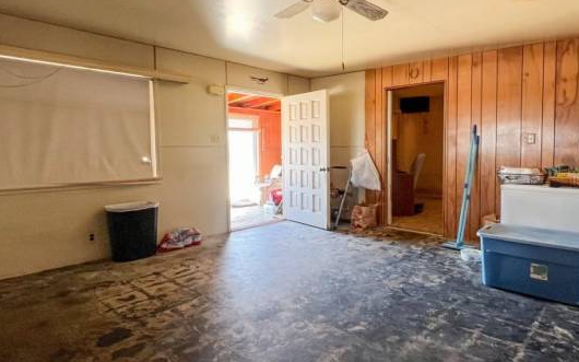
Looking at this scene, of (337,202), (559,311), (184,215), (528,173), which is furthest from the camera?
(337,202)

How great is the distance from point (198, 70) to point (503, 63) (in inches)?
155

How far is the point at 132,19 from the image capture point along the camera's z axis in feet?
11.0

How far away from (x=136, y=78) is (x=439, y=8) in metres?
3.47

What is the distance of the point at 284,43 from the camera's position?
3.85 metres

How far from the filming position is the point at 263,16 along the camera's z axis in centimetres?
309

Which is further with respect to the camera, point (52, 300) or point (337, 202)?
point (337, 202)

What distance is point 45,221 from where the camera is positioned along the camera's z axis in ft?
12.6

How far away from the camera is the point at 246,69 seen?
16.7 ft

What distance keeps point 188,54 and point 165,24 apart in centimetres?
106

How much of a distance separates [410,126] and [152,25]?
6251mm

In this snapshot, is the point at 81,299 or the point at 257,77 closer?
the point at 81,299

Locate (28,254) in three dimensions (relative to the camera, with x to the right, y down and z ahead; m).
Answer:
(-2.46, 0.69, 3.77)

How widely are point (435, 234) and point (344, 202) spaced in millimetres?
1613

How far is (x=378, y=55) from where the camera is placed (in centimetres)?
420

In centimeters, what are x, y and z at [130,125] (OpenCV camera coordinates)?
(-180, -68, 426)

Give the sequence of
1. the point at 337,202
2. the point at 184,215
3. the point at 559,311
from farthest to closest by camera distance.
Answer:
the point at 337,202 > the point at 184,215 > the point at 559,311

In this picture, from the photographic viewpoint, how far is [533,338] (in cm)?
191

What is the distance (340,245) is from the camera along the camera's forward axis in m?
4.14

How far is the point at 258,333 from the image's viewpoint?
2318 millimetres

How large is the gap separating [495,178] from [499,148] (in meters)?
0.39

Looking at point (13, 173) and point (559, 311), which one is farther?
point (13, 173)

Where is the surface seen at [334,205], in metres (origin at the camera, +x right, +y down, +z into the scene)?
(0.83, 0.39, 5.54)
